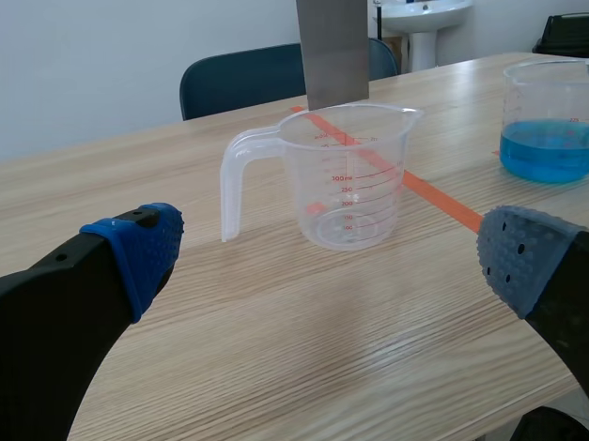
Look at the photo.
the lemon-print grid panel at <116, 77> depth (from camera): Not in this picture
chair position in the image: <240, 79>
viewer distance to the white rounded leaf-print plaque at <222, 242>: White rounded leaf-print plaque not visible
